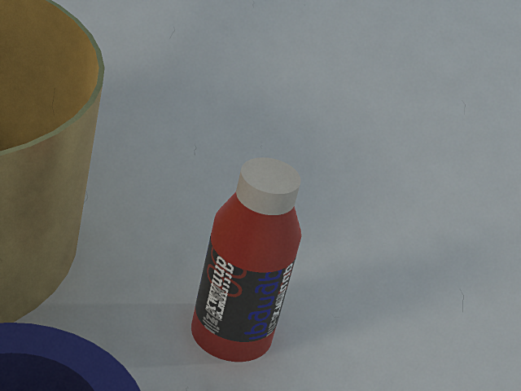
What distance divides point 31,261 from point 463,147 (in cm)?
37.1

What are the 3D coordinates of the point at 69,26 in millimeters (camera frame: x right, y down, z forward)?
(-107, -94, 596)

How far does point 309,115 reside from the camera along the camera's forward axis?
78.5 cm

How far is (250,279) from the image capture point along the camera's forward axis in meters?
0.53

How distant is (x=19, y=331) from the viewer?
488 mm

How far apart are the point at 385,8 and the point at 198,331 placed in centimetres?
47.9

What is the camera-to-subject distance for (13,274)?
535 mm

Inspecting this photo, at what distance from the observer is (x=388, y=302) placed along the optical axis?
0.63 m

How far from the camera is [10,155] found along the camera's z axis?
484 millimetres

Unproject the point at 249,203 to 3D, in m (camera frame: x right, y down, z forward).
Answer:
(-0.005, 0.004, 0.518)

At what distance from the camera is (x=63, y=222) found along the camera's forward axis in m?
0.55

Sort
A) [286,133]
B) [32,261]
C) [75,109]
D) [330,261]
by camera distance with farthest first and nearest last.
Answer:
[286,133]
[330,261]
[75,109]
[32,261]

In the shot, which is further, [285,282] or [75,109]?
[75,109]

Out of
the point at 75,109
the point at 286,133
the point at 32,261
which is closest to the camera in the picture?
the point at 32,261

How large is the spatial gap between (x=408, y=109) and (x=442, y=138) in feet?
0.14

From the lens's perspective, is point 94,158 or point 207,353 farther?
point 94,158

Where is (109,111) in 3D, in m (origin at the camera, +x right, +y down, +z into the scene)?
(-0.104, -0.058, 0.737)

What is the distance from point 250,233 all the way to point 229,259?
0.02 meters

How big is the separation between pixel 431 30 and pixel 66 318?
1.631 ft

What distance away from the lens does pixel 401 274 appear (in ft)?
2.15

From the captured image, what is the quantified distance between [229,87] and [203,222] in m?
0.17

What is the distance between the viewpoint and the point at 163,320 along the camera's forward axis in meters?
0.58
